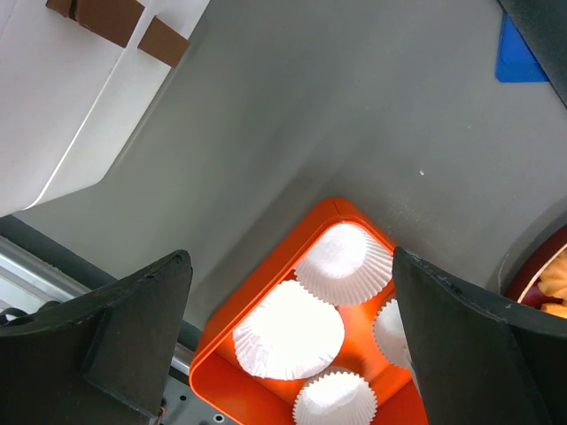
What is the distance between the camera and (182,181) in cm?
27.7

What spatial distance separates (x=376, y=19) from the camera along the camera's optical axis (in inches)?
9.71

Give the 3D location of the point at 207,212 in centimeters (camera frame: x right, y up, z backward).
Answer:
(-6.6, 0.0, -28.4)

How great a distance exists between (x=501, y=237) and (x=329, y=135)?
171mm

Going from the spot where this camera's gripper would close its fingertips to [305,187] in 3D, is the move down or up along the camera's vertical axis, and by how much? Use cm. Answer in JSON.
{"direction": "up", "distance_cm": 4.0}

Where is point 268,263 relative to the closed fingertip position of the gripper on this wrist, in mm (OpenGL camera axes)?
(-16, -21, -128)

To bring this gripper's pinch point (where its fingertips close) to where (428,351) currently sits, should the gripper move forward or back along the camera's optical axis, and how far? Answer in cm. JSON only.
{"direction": "back", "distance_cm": 4.0}

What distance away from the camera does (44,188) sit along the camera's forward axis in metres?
0.201

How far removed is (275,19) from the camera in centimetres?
24.7

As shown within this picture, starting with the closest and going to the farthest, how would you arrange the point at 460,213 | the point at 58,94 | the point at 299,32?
the point at 58,94, the point at 299,32, the point at 460,213

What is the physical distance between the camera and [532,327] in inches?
2.61

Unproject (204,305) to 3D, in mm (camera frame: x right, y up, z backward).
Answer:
(-74, -82, -306)

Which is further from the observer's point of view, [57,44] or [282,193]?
[282,193]

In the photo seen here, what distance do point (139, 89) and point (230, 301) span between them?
0.177 metres

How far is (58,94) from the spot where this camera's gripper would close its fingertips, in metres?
0.130

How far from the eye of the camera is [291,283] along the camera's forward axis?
281mm

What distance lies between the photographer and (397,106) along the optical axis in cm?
26.3

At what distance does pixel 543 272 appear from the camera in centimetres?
28.6

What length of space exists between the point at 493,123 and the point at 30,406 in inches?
12.13

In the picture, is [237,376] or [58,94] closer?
[58,94]

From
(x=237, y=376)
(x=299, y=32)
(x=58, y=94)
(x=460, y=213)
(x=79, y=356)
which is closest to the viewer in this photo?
(x=79, y=356)

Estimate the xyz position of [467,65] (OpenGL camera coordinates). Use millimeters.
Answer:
(133, 110, -255)

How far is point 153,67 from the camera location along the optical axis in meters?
0.227

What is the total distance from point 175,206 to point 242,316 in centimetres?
10.5

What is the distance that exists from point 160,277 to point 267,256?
181mm

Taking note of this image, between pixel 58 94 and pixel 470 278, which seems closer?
pixel 58 94

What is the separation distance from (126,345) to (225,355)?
24.3 cm
